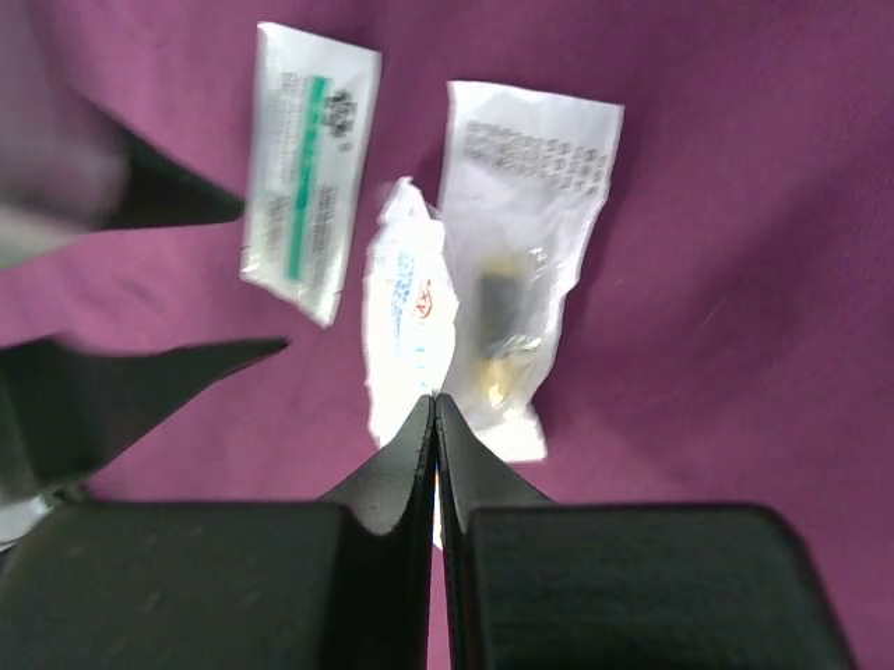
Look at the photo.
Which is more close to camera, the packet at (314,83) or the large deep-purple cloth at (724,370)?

large deep-purple cloth

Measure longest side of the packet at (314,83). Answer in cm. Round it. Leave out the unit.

9

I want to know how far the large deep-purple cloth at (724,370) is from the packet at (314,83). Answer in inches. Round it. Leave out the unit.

6

